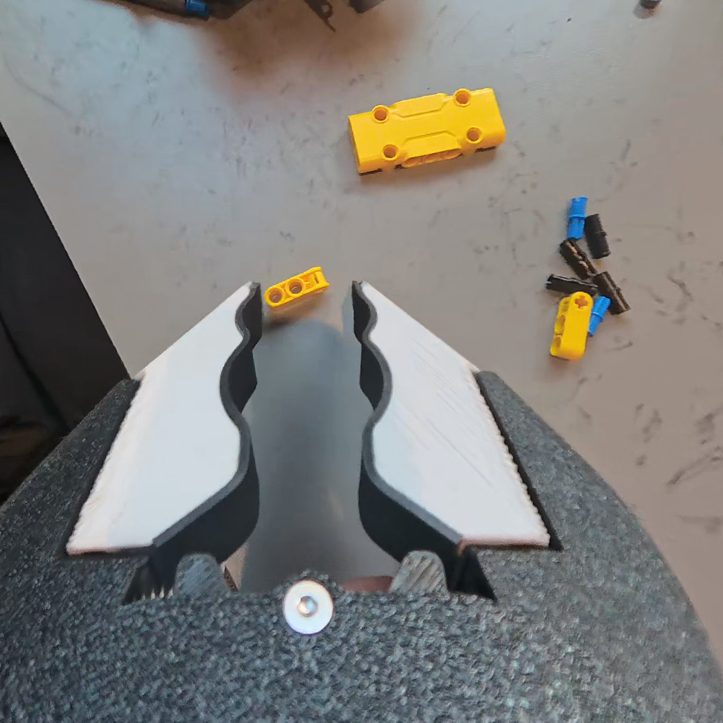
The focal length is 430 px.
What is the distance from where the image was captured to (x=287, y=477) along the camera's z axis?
6.03 inches

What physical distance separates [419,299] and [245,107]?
0.349 ft

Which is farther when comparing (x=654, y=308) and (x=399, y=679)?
(x=654, y=308)

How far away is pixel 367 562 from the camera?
153 millimetres

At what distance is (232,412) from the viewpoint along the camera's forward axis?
0.274 ft

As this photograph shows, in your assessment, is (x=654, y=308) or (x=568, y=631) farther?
(x=654, y=308)

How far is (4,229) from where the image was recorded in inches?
9.76

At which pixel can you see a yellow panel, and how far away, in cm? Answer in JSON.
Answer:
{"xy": [425, 130], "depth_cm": 16.3}

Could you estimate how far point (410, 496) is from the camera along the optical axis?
0.238 feet

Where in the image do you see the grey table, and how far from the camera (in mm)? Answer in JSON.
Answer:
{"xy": [187, 152], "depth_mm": 161}

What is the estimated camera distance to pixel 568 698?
5.0 cm

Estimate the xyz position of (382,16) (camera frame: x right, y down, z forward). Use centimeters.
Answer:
(0.7, -14.7, 17.4)

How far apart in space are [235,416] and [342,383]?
0.077 metres

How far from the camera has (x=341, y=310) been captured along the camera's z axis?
16.1 cm

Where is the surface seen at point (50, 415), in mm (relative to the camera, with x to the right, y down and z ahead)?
(-221, 37, 280)

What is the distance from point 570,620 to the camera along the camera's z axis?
0.060 meters

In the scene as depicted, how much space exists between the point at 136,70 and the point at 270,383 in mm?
144

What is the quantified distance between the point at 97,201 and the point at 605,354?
202mm
